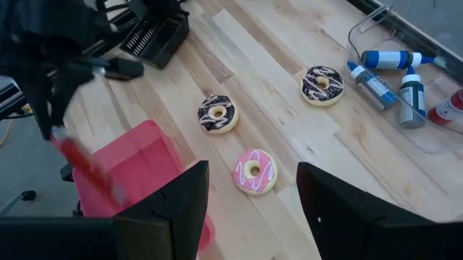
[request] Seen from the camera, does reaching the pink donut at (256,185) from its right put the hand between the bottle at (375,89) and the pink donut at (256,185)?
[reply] yes
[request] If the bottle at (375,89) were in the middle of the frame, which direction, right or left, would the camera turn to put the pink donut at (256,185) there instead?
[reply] left
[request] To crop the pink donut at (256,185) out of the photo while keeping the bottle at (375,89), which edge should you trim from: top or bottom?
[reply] bottom
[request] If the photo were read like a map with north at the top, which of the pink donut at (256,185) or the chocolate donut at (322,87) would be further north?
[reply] the chocolate donut
